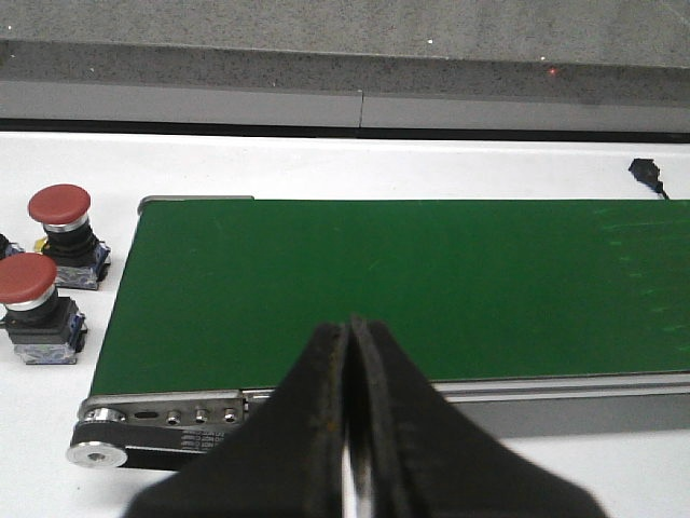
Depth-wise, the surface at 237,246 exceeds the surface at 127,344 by 6 cm.
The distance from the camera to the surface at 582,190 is 54 cm.
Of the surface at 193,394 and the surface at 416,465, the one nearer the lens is the surface at 416,465.
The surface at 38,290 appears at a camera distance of 31 cm.
